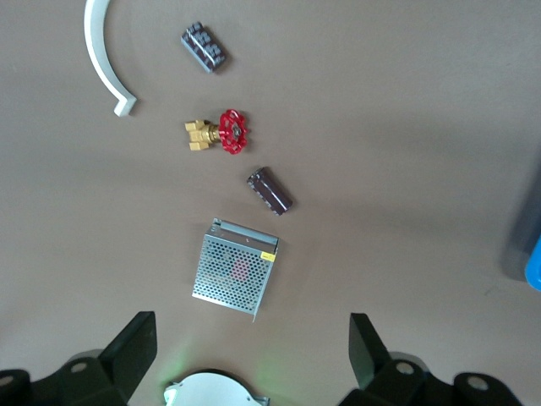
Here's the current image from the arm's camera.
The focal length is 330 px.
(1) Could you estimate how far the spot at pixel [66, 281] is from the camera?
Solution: 549 mm.
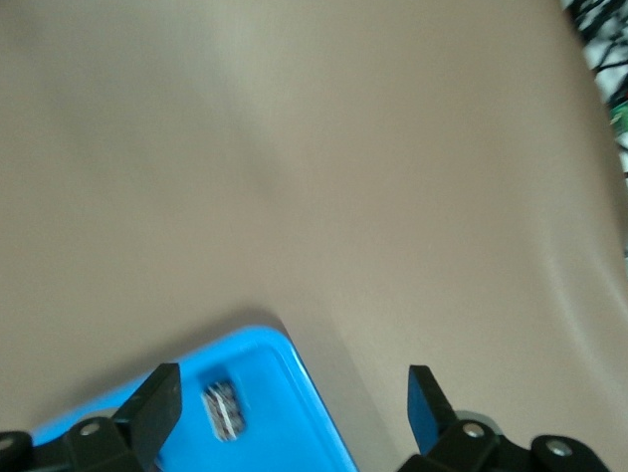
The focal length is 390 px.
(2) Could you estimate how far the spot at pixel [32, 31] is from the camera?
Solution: 343 mm.
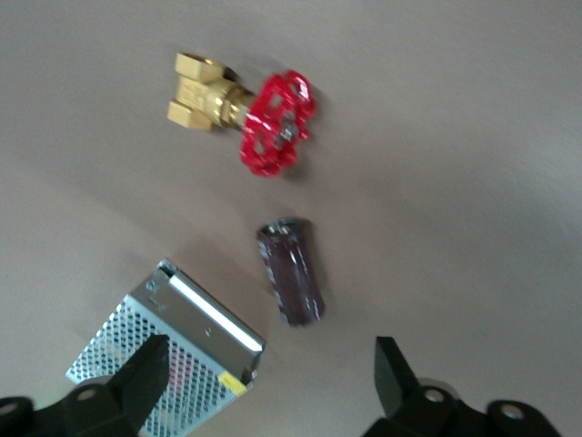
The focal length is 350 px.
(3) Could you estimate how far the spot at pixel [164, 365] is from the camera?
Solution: 147 mm.
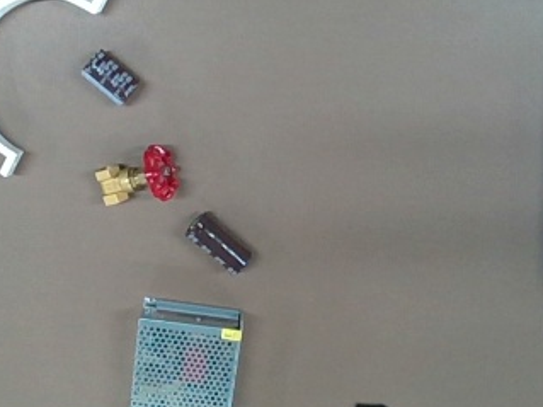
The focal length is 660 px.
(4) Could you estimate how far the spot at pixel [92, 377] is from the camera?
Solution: 669 mm.
